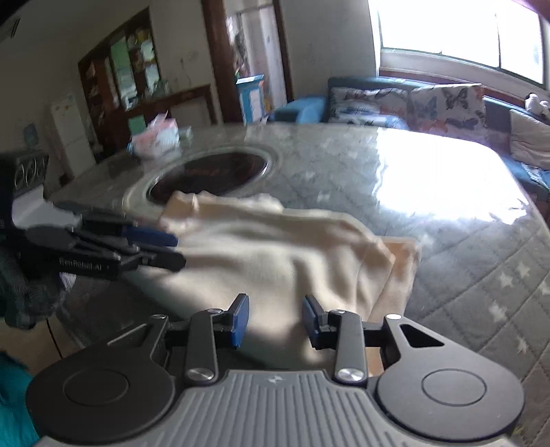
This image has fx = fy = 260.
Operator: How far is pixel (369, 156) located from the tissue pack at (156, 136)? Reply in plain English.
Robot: From pixel (369, 156) to the tissue pack at (156, 136) it is 20.7 in.
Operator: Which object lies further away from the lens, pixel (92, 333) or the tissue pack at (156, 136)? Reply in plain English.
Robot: In this photo, of pixel (92, 333) and the tissue pack at (156, 136), the more distant one is the tissue pack at (156, 136).
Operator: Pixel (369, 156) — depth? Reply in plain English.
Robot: Seen from the camera, pixel (369, 156) lies at a depth of 16.7 in.
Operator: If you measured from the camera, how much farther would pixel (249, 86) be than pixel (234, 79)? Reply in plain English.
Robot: Depth-wise, pixel (249, 86) exceeds pixel (234, 79) by 24.8 in.
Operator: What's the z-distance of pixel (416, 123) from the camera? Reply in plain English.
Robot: The estimated depth of pixel (416, 123) from the camera is 59.5 in.
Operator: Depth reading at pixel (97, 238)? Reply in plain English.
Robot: The estimated depth of pixel (97, 238) from the camera is 6.5 in.
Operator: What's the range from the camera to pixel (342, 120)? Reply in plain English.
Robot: Measured from the camera, pixel (342, 120) is 62.0 in away.
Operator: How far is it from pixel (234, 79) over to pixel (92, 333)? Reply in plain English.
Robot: Measured in 3D, the distance from pixel (234, 79) to pixel (92, 333) is 110.1 in.
